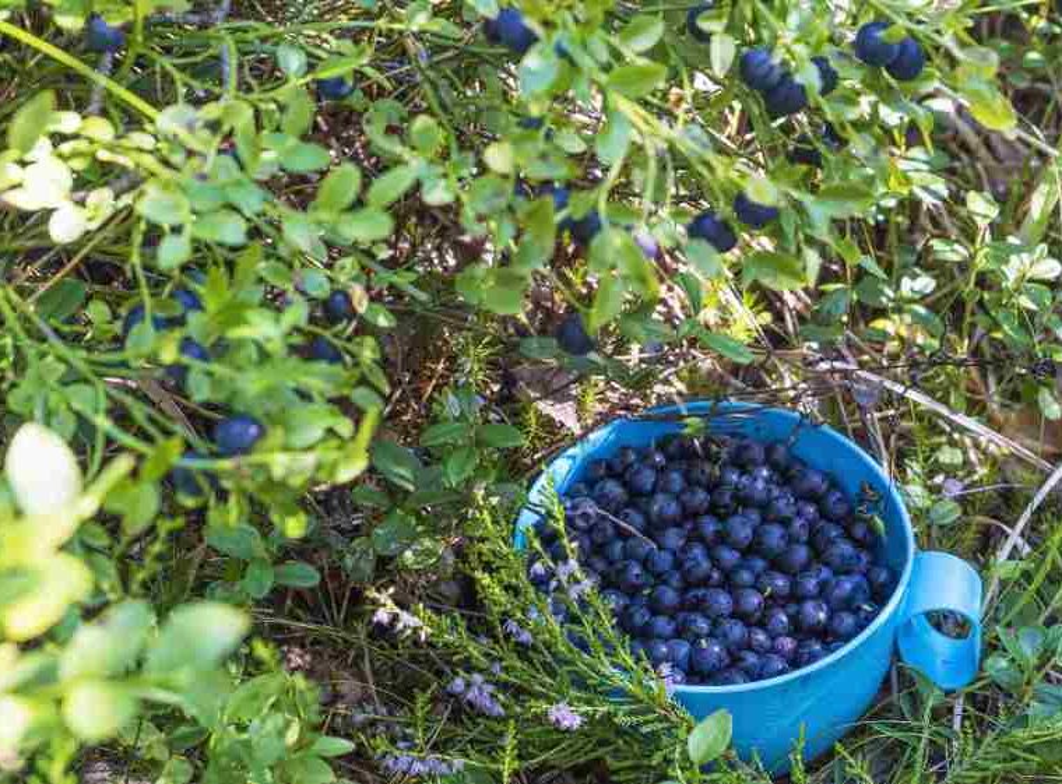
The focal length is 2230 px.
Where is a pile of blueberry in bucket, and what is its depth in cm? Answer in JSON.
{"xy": [720, 556], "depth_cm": 61.8}
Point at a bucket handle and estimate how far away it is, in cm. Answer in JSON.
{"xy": [942, 596], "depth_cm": 59.8}
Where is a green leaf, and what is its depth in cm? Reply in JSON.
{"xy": [197, 637], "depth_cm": 38.8}
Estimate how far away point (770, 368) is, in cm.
68.0
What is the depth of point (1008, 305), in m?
0.654
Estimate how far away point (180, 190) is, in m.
0.460
